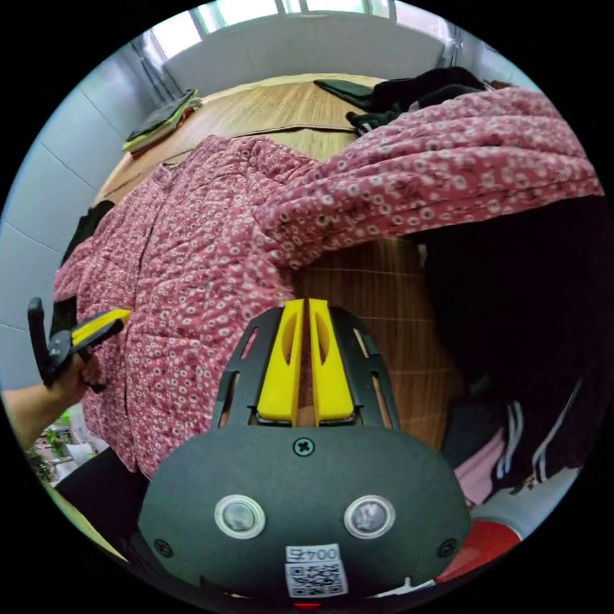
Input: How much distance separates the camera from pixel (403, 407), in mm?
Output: 194 mm
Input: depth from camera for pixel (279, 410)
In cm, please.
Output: 6.1 cm
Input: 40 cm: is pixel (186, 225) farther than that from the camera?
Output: no
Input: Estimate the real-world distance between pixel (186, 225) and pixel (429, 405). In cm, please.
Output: 42.6 cm
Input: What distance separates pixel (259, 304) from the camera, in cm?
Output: 17.3 cm
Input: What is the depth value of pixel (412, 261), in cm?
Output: 21.8 cm
